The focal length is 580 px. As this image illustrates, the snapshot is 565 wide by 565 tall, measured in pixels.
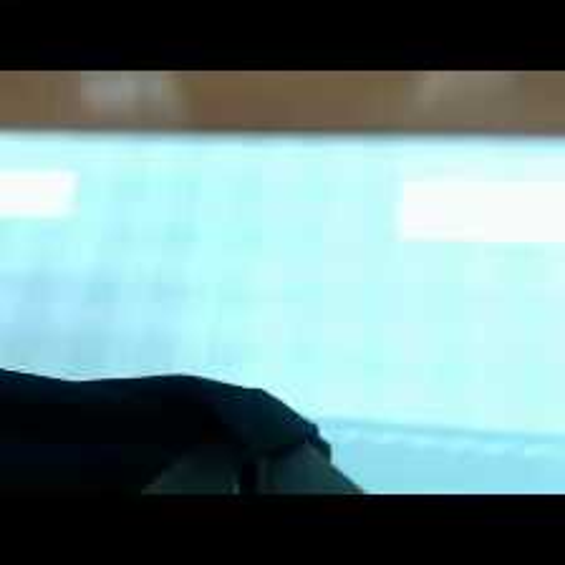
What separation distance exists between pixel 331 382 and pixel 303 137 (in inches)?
12.92

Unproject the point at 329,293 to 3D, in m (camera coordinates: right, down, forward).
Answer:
(0.096, -0.023, 0.660)

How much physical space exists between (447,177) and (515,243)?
11.5 centimetres

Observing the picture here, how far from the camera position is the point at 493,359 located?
0.609 metres

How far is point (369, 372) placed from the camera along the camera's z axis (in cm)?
61.5

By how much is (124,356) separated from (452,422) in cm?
35.7

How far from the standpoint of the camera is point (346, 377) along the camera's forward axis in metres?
0.615

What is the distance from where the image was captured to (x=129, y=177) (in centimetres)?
75.6

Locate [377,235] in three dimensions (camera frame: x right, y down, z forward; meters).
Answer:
(0.156, -0.093, 0.685)

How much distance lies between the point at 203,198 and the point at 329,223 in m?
0.163

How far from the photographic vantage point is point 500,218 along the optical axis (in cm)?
67.7

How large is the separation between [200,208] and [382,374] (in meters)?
0.306

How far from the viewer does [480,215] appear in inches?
26.82

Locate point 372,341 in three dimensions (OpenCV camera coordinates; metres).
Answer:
(0.138, 0.030, 0.630)

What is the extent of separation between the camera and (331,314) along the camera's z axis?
2.126 ft

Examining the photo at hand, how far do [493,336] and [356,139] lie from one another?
299mm

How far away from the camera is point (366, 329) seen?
63.6 centimetres

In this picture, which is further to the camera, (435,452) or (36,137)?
(36,137)

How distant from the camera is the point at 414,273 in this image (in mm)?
659
